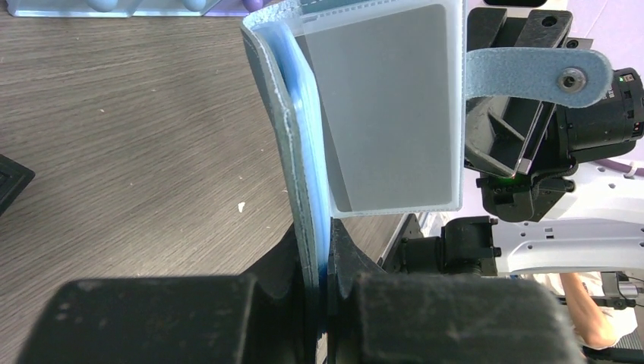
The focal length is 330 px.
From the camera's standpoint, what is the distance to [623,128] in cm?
24.0

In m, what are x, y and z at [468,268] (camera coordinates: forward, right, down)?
(0.456, 0.204, 0.119)

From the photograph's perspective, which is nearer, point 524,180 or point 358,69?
point 358,69

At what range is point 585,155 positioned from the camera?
0.892ft

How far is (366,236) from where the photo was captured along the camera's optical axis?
47.6 cm

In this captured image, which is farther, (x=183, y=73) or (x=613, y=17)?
(x=613, y=17)

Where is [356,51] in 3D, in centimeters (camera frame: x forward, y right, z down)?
(11.8, 1.2, -4.7)

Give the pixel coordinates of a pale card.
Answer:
[387, 106]

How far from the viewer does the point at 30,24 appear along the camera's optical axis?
19.8 centimetres

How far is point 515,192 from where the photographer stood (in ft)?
0.992

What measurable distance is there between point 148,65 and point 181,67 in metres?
0.029

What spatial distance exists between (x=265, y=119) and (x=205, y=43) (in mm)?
92

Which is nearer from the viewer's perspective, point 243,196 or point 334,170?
point 334,170

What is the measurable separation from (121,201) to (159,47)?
0.433ft

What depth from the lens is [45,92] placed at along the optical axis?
19.7cm

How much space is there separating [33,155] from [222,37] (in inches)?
7.95

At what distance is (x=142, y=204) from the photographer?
23.0cm

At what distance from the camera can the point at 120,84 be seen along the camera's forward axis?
9.22 inches
